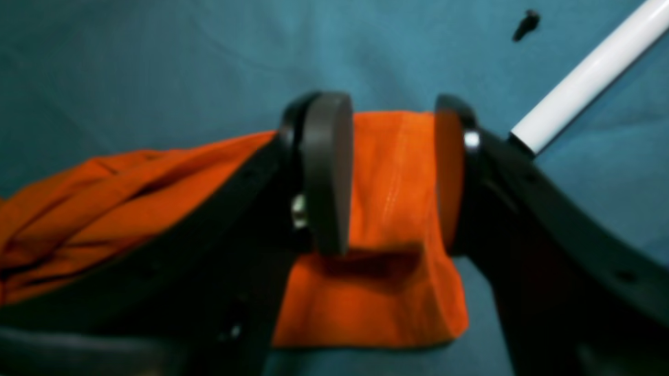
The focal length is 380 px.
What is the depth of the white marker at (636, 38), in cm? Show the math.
Real span ≈ 1.7 cm
Edge pixels: (622, 23), (646, 48)
Span in pixels = √((646 - 622)² + (48 - 23)²) = 35 px
Distance from the camera = focal length × real span / span in pixels = 380 × 1.7 / 35 = 18.5 cm
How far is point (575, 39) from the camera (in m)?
0.202
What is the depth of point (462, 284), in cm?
19.5
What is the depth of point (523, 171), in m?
0.081
